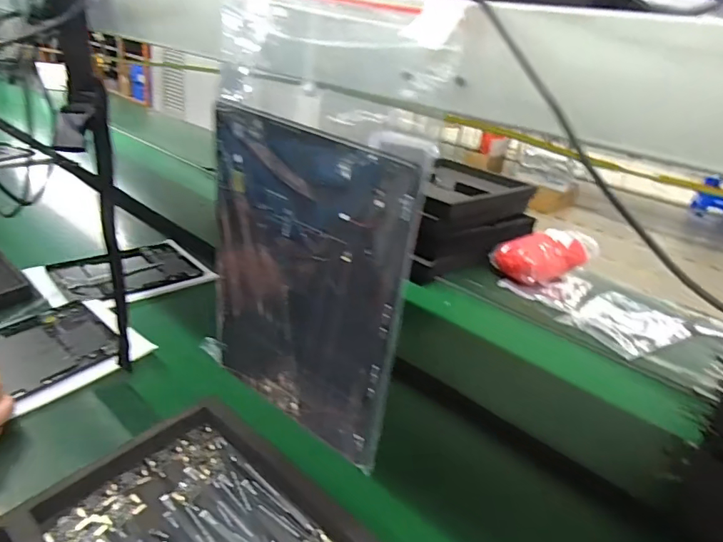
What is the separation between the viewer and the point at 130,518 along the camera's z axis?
0.445m

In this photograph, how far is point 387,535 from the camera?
488mm

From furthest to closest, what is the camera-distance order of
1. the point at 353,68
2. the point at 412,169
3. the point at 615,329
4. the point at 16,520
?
the point at 615,329, the point at 16,520, the point at 353,68, the point at 412,169

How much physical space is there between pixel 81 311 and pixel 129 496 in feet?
1.137

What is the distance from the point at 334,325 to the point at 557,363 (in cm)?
60.7

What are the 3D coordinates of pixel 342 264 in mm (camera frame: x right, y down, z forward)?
(-13, -4, 308)

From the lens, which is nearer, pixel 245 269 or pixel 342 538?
pixel 245 269

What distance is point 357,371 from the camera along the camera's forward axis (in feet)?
1.090

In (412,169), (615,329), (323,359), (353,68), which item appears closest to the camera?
(412,169)

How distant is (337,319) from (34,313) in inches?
22.07

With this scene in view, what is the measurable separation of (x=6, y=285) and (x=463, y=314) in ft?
2.509

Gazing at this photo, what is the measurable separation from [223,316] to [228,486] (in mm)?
193

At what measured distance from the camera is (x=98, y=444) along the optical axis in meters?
0.525

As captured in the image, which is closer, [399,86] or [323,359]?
[399,86]

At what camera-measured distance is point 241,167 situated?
0.334 metres

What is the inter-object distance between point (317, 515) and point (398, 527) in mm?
88

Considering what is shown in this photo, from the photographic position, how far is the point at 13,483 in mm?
476

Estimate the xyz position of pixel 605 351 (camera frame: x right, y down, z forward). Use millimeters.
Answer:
(406, 136, 878)

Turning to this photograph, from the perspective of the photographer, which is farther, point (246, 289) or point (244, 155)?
point (246, 289)

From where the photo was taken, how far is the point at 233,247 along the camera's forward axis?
362mm

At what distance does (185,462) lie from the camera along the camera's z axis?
504mm

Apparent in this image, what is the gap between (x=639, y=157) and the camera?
0.686 ft

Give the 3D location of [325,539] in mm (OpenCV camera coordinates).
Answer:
(-34, 246, 456)
